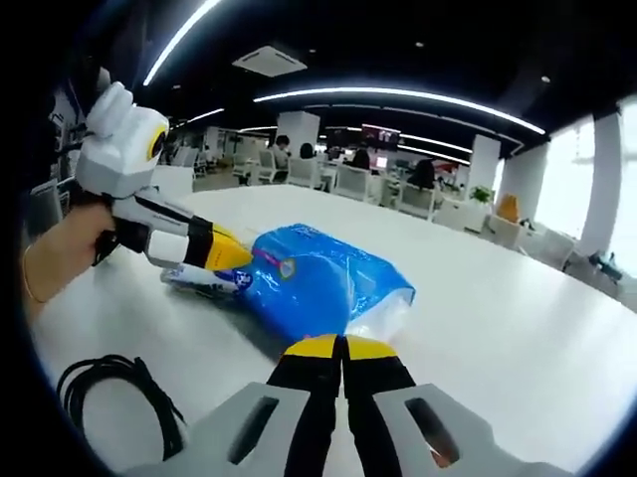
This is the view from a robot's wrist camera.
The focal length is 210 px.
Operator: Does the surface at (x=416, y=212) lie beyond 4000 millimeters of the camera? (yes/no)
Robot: No.
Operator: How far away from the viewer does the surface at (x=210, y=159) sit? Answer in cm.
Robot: It's 449.3 centimeters away.
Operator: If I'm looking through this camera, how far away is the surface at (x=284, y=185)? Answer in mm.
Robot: Looks like 1135 millimeters.
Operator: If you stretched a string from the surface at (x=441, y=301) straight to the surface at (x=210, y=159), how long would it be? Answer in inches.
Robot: ~233.4 inches
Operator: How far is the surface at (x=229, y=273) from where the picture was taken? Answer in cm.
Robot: Roughly 22.7 centimeters from the viewpoint.
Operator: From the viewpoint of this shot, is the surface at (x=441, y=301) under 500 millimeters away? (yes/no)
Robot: Yes.
